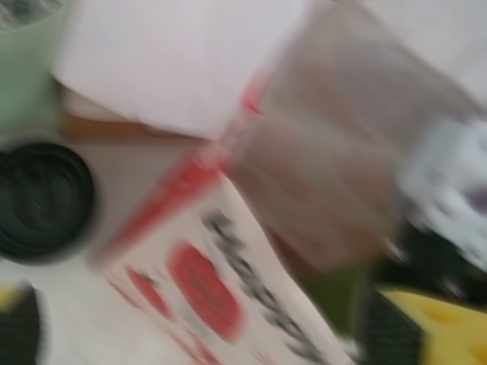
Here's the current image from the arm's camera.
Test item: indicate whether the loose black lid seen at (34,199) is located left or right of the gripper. left
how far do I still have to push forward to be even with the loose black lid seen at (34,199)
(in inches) 9.9 in
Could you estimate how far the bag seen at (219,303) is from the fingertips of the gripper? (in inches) 5.9 in
